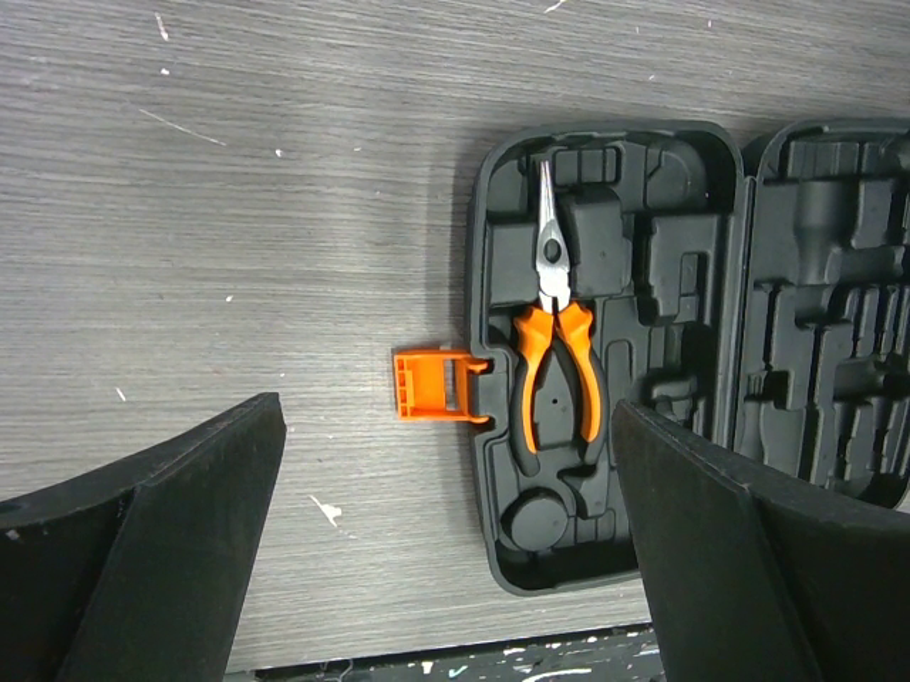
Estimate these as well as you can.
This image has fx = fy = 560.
<question>In this image, would the pliers at pixel 558,311 be right or left of the flipped-out orange latch at pixel 421,387?</question>
<answer>right</answer>
<question>On screen, must the flipped-out orange latch at pixel 421,387 move down or up to reach the case at pixel 741,277?</question>
<answer>up</answer>
<question>Which sideways direction is away from the case at pixel 741,277 for the gripper, left or right?</question>
<answer>left</answer>
